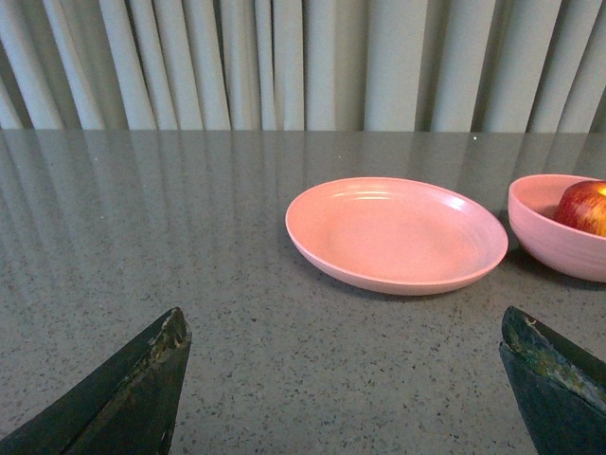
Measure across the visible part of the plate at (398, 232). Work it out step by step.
True size ≈ 18.3 cm
Opposite edges: (285, 218), (504, 254)
Apparent size = √((504 - 285)² + (254 - 218)²) = 222 px
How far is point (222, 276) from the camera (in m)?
0.314
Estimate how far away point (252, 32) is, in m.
0.636
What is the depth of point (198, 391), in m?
0.217
